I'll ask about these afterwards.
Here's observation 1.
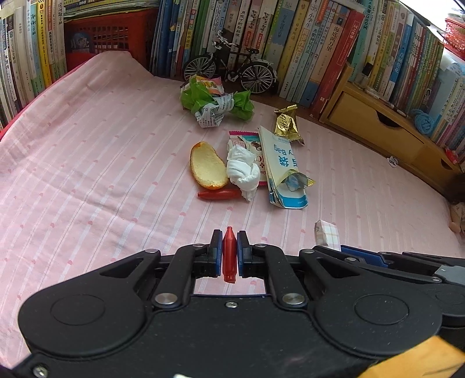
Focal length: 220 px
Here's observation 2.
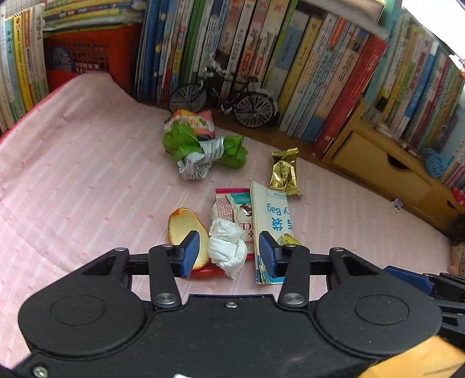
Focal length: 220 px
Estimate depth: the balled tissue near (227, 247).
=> About 18.8 cm
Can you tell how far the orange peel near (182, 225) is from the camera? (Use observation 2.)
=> About 21.0 cm
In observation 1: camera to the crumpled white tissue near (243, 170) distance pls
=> About 22.3 cm
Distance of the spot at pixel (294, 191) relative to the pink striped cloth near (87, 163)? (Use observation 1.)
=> About 26.3 cm
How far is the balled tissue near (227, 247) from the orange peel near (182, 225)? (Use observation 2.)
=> About 5.2 cm
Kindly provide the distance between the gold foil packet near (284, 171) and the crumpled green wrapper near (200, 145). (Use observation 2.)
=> About 11.6 cm
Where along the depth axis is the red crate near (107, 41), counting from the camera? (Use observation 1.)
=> About 31.5 cm
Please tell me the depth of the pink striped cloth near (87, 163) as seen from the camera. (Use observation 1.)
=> About 22.9 cm
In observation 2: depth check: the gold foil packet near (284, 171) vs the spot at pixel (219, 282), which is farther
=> The gold foil packet near (284, 171)
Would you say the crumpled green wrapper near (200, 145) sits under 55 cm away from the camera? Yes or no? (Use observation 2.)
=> Yes
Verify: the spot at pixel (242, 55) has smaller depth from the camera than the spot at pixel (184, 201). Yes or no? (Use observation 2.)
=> No
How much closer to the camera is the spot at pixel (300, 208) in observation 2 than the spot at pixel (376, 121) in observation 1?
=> 6.3 cm
